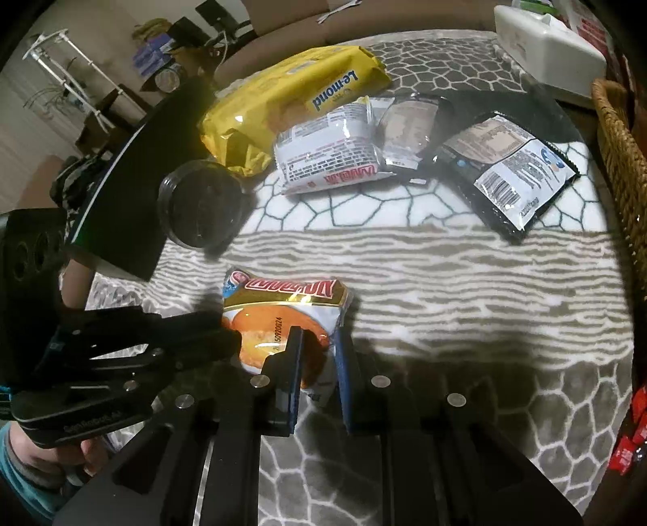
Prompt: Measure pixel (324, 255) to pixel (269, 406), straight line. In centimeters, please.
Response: My estimate is 12.3 cm.

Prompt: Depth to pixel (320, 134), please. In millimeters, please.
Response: Roughly 170 mm.

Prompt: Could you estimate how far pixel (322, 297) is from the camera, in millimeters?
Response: I'd say 132 mm.

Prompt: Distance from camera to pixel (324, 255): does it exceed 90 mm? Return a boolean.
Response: True

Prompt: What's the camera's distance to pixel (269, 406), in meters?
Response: 0.069 m from the camera.

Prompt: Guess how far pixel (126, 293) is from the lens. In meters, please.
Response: Pixel (126, 293) sits about 0.298 m away.

